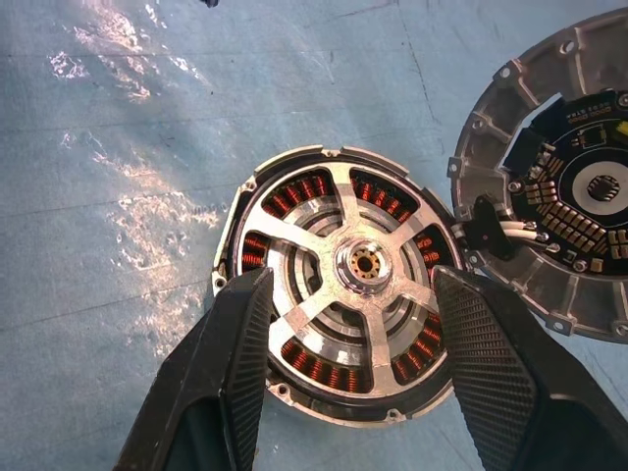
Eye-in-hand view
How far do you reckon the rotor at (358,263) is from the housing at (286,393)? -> 51 mm.
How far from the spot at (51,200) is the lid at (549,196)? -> 174 mm.
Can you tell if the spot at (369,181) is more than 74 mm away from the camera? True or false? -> True.
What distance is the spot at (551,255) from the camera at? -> 129 mm.
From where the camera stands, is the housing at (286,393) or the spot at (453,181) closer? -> The housing at (286,393).
